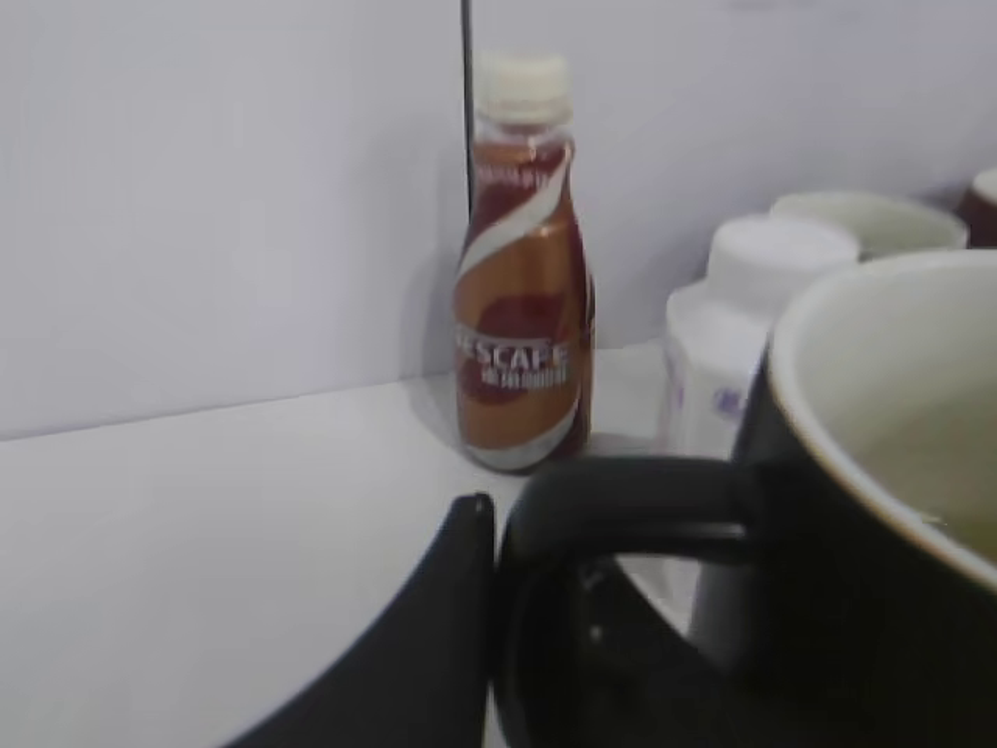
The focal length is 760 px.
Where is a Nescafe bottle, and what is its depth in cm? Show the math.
Location: (524, 298)
Edge pixels: (524, 59), (524, 471)
Apparent span = 471 − 59 = 412 px
Real span ≈ 15.4 cm
Depth = focal length × real span / apparent span = 760 × 15.4 / 412 = 28.4 cm
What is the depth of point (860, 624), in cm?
7.8
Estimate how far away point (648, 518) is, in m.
0.088
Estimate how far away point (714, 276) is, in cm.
22.1
